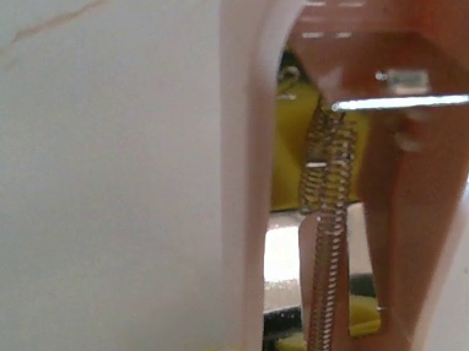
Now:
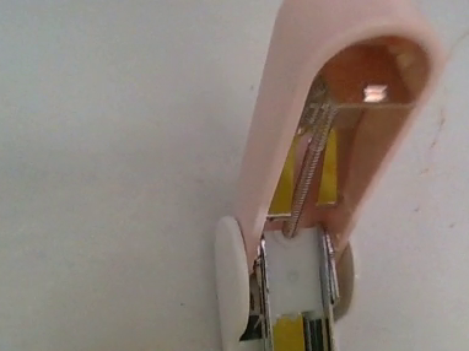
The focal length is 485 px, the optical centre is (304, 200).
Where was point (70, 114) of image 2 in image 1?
[61, 212]
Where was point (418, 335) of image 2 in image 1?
out of view
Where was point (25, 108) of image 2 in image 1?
[17, 212]
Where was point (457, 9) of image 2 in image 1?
hidden
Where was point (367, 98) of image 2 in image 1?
moved
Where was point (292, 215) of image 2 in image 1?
moved
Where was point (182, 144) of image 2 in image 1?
[173, 224]
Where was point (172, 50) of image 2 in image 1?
[155, 133]
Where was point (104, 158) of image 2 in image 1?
[98, 250]
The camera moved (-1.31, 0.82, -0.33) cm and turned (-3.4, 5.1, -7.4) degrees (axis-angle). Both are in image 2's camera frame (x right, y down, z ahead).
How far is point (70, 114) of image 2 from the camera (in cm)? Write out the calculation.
Match in image 1: (61, 212)
Lens distortion: small
Corrected for the turn = (61, 212) rotated by (3.4, -5.1, 7.4) degrees = (6, 147)
Parallax in x = 6 - 70 = -64 px
Pixels from centre = 6 - 304 = -298 px
Depth = (focal length * move right - pixels from centre * move ahead) / parallax = (485 * (-1.31) - (-298) * (-0.33)) / (-64) = (-635.35 - 98.34) / (-64) = -733.69 / (-64) = 11.5 cm
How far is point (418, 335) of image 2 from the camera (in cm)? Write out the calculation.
Match in image 1: out of view, so can't triangulate
Depth by eye ~ 13.5 cm
